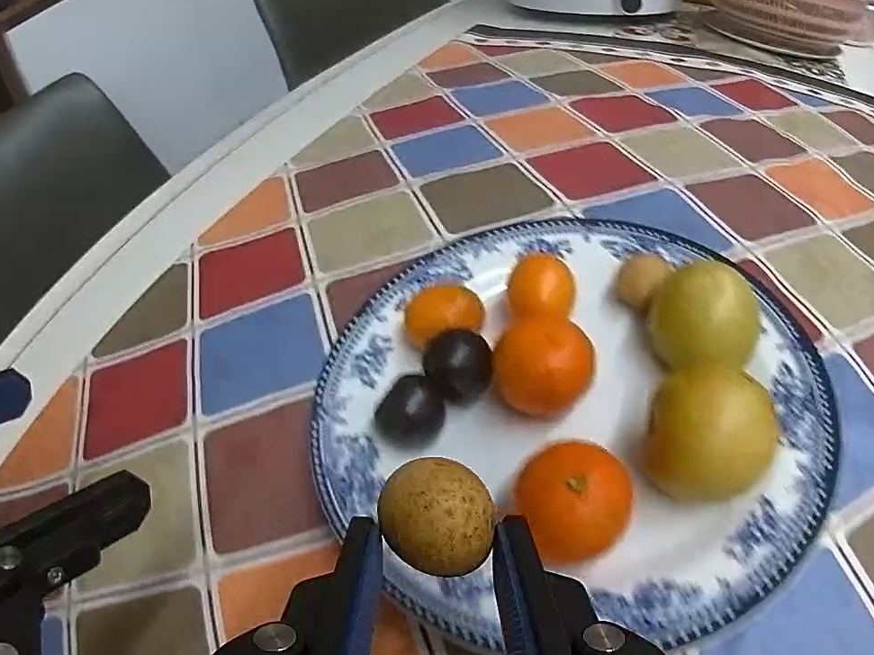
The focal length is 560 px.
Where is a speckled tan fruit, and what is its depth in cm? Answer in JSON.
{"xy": [436, 509], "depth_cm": 11.2}
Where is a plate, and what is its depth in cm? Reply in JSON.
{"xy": [686, 566], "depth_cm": 16.5}
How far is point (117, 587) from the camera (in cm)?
19.7
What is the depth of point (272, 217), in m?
0.356
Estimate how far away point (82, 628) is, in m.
0.186
